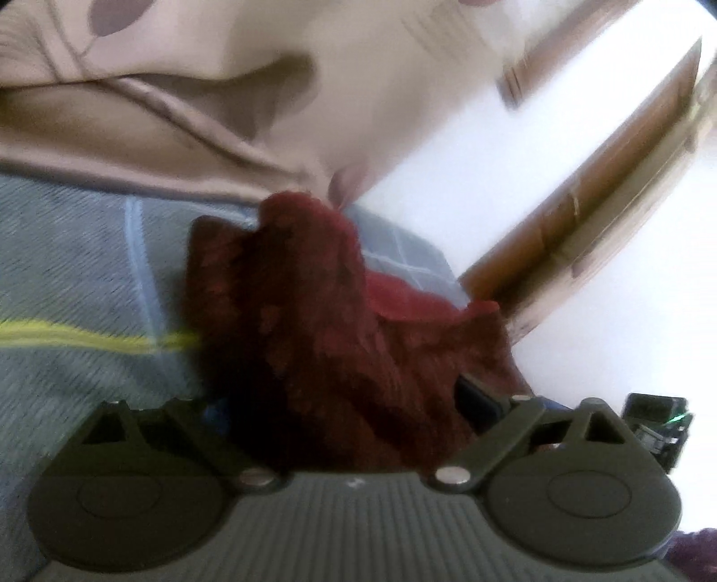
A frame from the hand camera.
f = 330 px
<question>How far away does the surface at [585, 186] sit from the point where this was shot? A rough figure will do.</question>
<answer>96cm.</answer>
<question>Estimate how far from the lens the surface at [537, 320] is. A rough figure will do.</question>
<answer>155cm.</answer>
<question>How far does the surface at [463, 244] lie from the point of view of this shot? A rough figure will do.</question>
<answer>85cm.</answer>
<question>Could you check if the surface at [495, 287] is closer to the camera than 60cm? (Y/N)</question>
<answer>N.</answer>
<question>Measure the straight-line distance from the surface at [537, 320] to the surface at [585, 186]. A rough figure will do.</question>
<answer>79cm.</answer>
<question>Looking at this photo, would you say the surface at [189, 425] is nearer to the camera than the surface at [555, 62]? (Y/N)</question>
<answer>Y.</answer>
<question>Say the depth of the surface at [258, 172]. A rough figure will do.</question>
<answer>31cm.</answer>
<question>Find the real distance, not the image one, between the surface at [463, 244] and the surface at [189, 425]. A rough figure will do.</question>
<answer>86cm.</answer>
